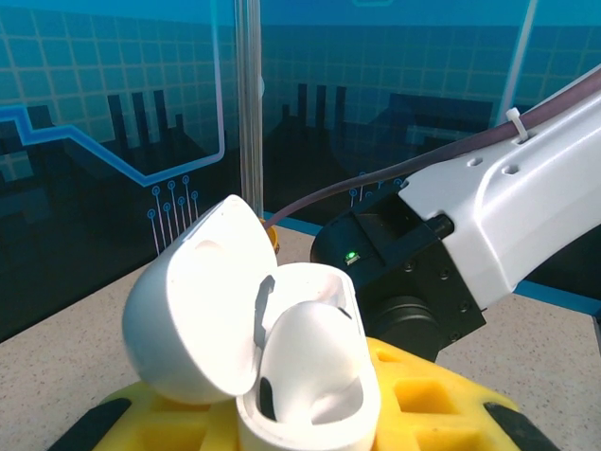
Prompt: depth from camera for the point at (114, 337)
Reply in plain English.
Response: Along the camera's viewing axis, the point at (114, 337) is 50 centimetres out.

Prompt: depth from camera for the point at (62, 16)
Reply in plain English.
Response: Along the camera's viewing axis, the point at (62, 16) is 48 centimetres out.

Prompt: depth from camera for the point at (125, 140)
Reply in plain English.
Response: Along the camera's viewing axis, the point at (125, 140) is 60 centimetres out.

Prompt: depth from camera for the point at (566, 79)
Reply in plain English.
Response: Along the camera's viewing axis, the point at (566, 79) is 54 centimetres out.

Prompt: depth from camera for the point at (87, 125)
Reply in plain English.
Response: Along the camera's viewing axis, the point at (87, 125) is 54 centimetres out.

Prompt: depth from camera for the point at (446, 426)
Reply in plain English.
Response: Along the camera's viewing axis, the point at (446, 426) is 6 centimetres out.

